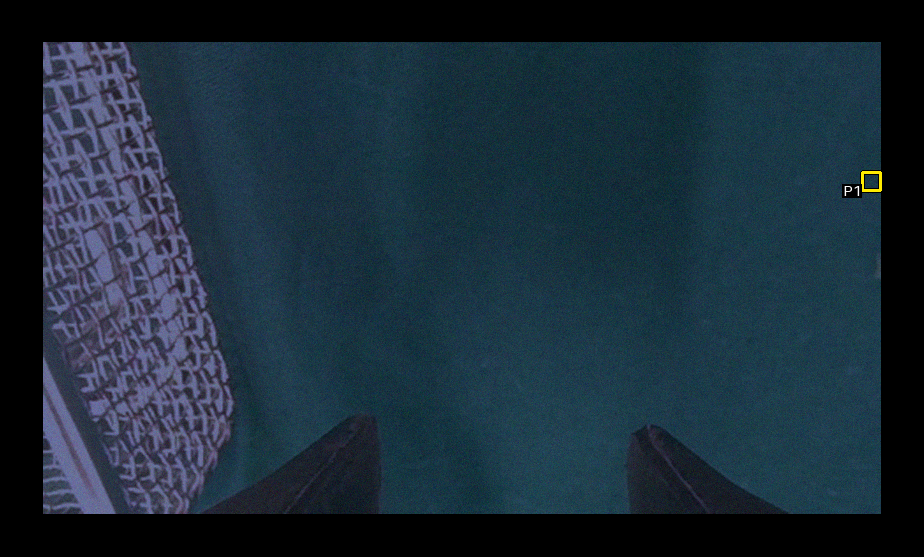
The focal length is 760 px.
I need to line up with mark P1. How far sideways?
Right by 7.7 centimeters

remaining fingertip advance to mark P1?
4.6 centimeters

